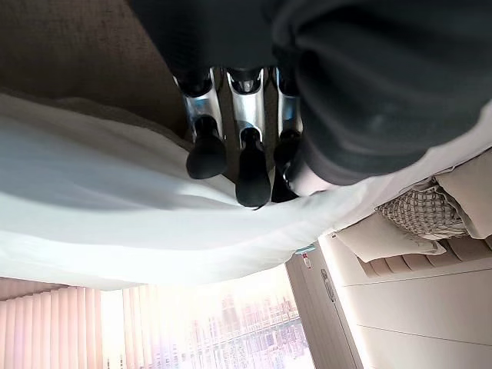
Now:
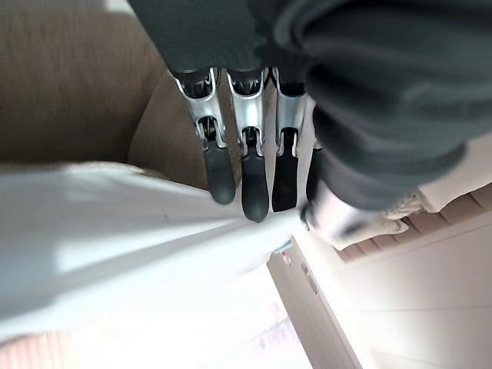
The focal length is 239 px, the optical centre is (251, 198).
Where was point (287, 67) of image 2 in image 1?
on the gripper
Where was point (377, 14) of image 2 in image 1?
on the gripper
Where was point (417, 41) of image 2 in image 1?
on the gripper
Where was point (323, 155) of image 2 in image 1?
on the gripper
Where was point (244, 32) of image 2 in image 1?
on the gripper
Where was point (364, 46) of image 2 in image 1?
on the gripper
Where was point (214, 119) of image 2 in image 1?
on the gripper
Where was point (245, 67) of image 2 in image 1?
on the gripper
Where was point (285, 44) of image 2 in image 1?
on the gripper
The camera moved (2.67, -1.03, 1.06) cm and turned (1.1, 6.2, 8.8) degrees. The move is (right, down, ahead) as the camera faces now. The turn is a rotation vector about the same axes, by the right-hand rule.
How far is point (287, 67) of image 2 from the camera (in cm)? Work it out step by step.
Match in image 1: it moves with the camera, so can't triangulate
Depth by eye: about 9.0 cm
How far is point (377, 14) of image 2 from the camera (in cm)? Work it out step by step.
Match in image 1: it moves with the camera, so can't triangulate
Depth by eye: about 5.8 cm
